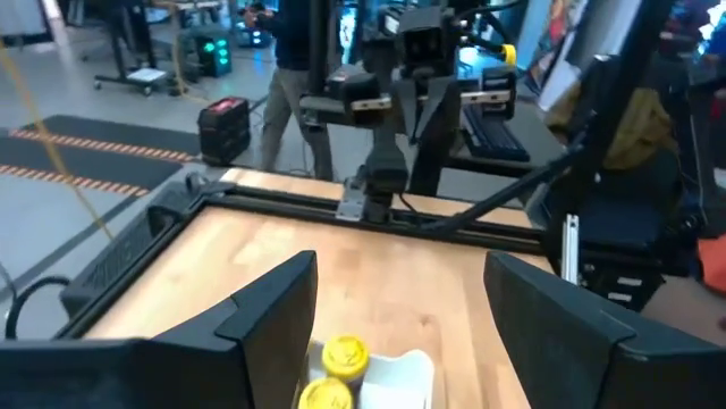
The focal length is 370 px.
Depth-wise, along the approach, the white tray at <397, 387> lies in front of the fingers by 26 centimetres.
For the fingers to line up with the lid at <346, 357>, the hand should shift 3 centimetres to the left.
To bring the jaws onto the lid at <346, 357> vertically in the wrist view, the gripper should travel 22 centimetres down.
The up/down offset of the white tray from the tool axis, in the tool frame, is 32 centimetres down.
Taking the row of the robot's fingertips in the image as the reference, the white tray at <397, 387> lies below it.
